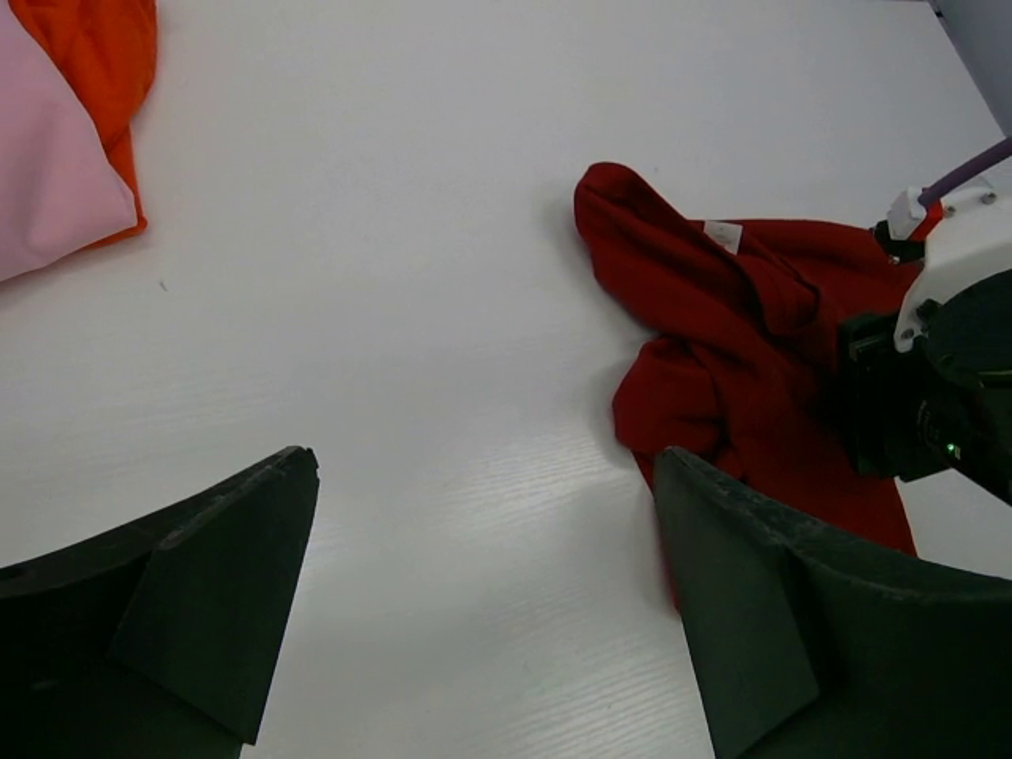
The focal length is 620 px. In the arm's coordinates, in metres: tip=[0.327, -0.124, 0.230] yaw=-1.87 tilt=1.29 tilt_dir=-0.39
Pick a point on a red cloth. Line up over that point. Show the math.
Red cloth: at (732, 386)
Spot straight below the gripper: (396, 560)
Offset right in the picture ~ 0.201 m
Offset up in the picture ~ 0.106 m
Picture right, in the arm's axes = (cos(yaw), sin(yaw)) = (cos(-1.87), sin(-1.87)) = (-0.295, -0.956)
Picture up, in the arm's axes = (-sin(yaw), cos(yaw)) = (0.956, -0.295)
Move = offset right * picture right + offset up * picture up = 0.201 * (-0.295, -0.956) + 0.106 * (0.956, -0.295) = (0.042, -0.223) m
Goal = tip + move = (0.327, -0.124) + (0.042, -0.223) = (0.369, -0.347) m
Length of the move = sqrt(0.042**2 + (-0.223)**2) = 0.227 m
Lined up before moving (within 0.02 m)? 0.227 >= 0.02, so no
